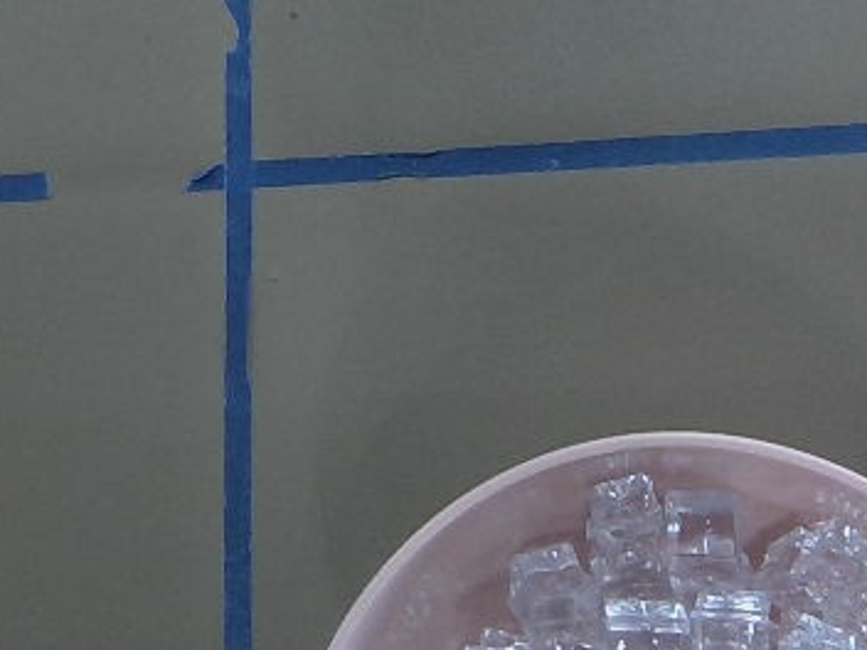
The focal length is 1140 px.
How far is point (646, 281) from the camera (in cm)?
39.1
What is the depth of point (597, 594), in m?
0.346
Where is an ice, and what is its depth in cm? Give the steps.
Pixel: (646, 629)
Edge pixels: (607, 646), (690, 646)
Span in pixels = 690 − 607 = 83 px
Physical span ≈ 2.5 cm
Distance from the camera = focal length × physical span / span in pixels = 1140 × 2.5 / 83 = 34.3 cm
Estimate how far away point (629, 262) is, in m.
0.392
